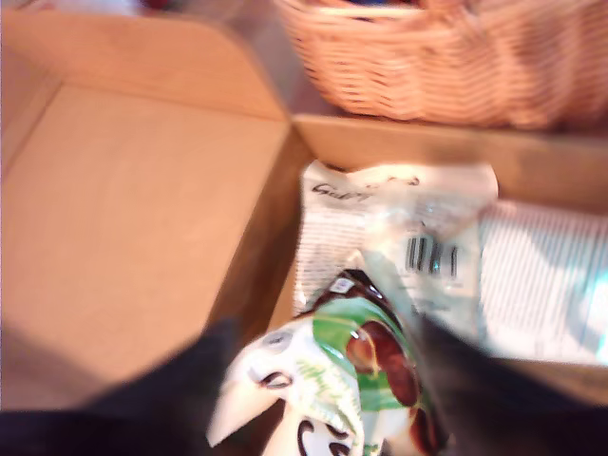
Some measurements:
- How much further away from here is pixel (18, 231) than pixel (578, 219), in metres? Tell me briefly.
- 0.056 m, approximately.
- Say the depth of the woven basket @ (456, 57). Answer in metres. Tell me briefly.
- About 0.200 m from the camera.
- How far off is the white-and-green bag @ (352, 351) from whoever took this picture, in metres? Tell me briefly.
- Around 0.189 m.
